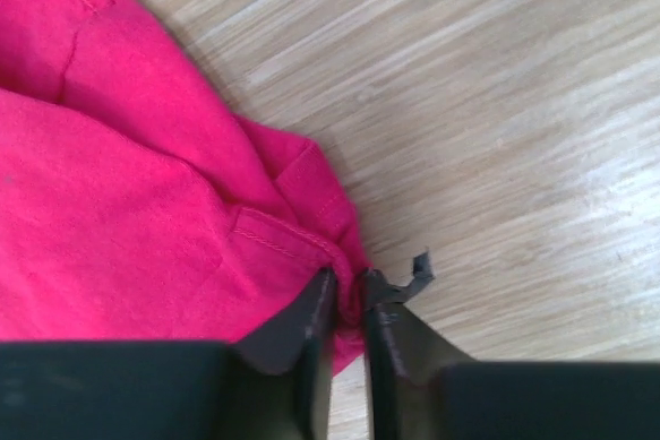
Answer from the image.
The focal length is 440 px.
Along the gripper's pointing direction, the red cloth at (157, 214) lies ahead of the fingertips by 1.0 in.
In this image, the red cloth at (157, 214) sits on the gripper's left.
